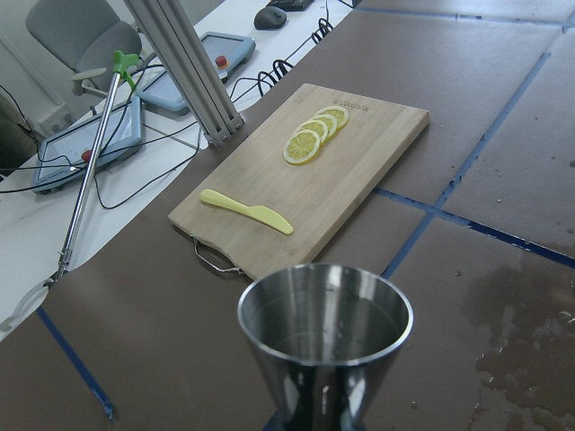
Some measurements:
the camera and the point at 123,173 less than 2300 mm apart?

Yes.

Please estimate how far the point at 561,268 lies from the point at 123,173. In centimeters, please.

Around 86.0 cm.

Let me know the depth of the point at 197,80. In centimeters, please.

Around 62.7 cm.

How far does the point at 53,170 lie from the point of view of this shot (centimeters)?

Around 101.0 cm.

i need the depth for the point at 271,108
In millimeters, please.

Around 730 mm.

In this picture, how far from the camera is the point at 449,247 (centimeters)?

Around 45.4 cm.

